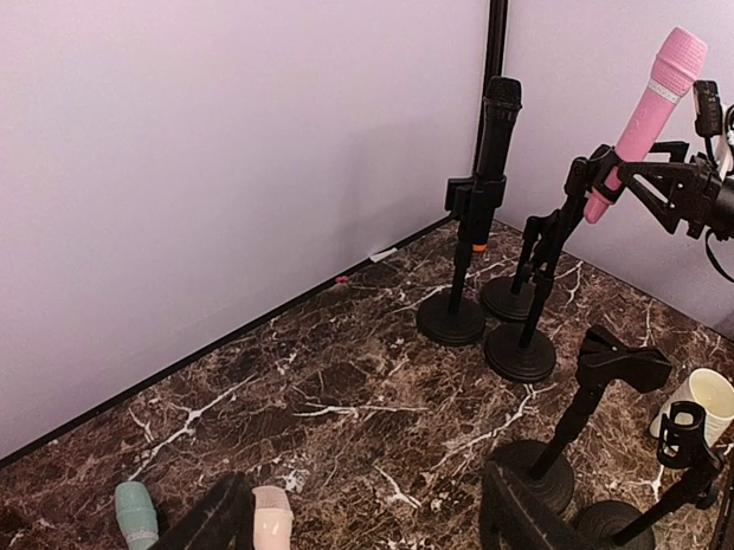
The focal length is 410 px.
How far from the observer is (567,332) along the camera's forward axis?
0.61m

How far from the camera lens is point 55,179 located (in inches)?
13.25

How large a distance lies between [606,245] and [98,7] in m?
0.97

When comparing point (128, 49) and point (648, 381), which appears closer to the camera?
point (648, 381)

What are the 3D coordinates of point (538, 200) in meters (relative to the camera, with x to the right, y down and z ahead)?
(0.403, -0.175, 0.890)

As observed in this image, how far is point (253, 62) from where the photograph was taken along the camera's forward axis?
45.0cm

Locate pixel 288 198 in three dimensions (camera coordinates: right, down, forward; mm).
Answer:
(-117, -115, 591)

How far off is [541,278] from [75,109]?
574 mm

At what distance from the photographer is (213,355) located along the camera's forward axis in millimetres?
559

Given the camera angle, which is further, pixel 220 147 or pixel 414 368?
pixel 414 368

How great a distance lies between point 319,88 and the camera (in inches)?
21.20

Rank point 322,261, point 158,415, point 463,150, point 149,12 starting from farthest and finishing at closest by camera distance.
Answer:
point 463,150 → point 322,261 → point 158,415 → point 149,12

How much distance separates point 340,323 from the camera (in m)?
0.62

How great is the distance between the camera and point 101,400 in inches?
19.03

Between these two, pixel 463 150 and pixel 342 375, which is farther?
pixel 463 150

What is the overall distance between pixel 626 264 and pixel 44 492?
1103 millimetres

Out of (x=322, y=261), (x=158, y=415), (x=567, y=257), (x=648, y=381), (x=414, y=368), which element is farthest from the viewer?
(x=567, y=257)

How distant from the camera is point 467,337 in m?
0.58

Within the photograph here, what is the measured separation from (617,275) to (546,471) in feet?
1.96

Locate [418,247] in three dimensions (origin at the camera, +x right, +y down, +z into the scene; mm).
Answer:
(103, -54, 805)

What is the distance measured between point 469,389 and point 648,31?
2.381 ft

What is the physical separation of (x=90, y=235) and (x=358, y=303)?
0.42 meters

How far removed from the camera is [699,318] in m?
0.67
